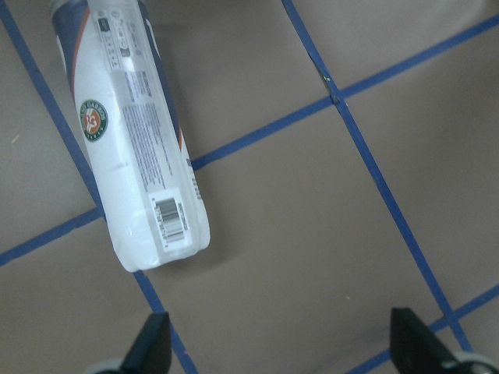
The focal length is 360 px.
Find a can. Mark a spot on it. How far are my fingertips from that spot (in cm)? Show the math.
Where the fingertips would meet: pixel (278, 318), depth ≈ 16.0 cm
Can: pixel (153, 206), depth ≈ 25.7 cm
Ahead = object depth - fingertip depth = 25.7 - 16.0 = 9.7 cm
Right of the fingertips ≈ -8.1 cm
Down from the fingertips ≈ -4.5 cm
Distance = √(ahead² + right² + down²) = √(9.7² + (-8.1)² + (-4.5)²) = 13.4 cm
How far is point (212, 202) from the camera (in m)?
0.33
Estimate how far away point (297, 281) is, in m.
0.34
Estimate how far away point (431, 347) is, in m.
0.11
